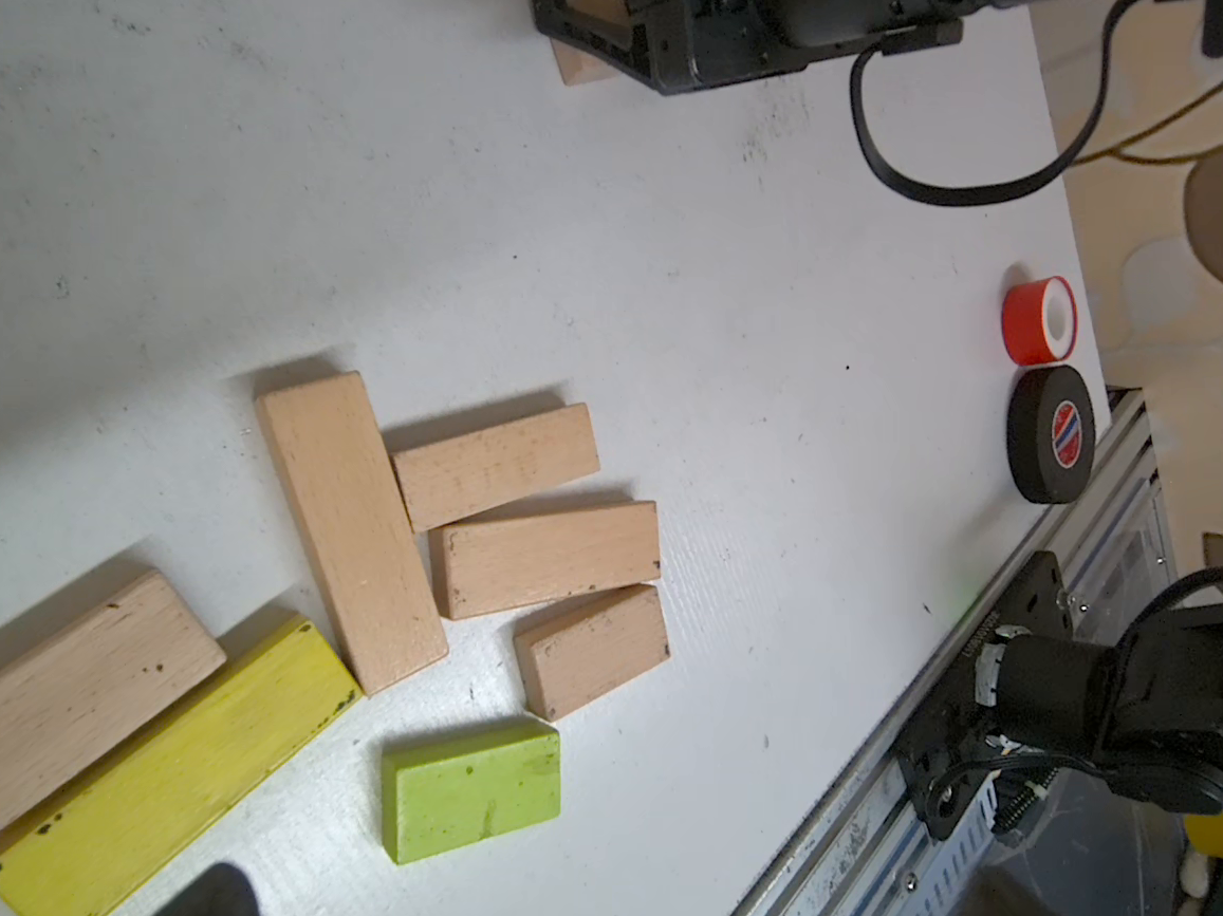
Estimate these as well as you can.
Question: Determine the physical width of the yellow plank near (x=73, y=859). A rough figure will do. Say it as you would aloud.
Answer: three centimetres

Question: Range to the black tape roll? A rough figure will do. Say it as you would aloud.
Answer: forty-six centimetres

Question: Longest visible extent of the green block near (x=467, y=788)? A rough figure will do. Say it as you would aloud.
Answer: six centimetres

